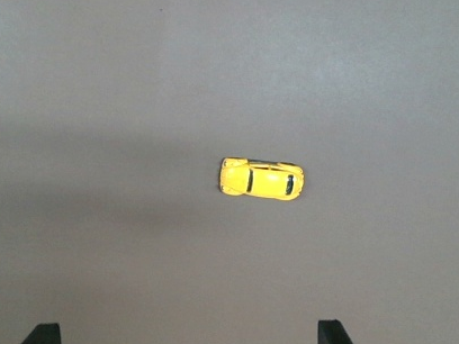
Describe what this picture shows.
A small yellow toy car sits on a plain grey surface, with the dark tips of a gripper visible at the bottom edge.
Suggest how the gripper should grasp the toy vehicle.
Gently, across its narrow sides.
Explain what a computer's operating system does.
It manages the computer's hardware and lets other programs run on it.
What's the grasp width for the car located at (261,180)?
Probably around 0.043 m.
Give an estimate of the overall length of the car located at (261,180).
Approximately 0.104 m.
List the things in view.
Yellow toy car, grey surface, dark gripper tips.
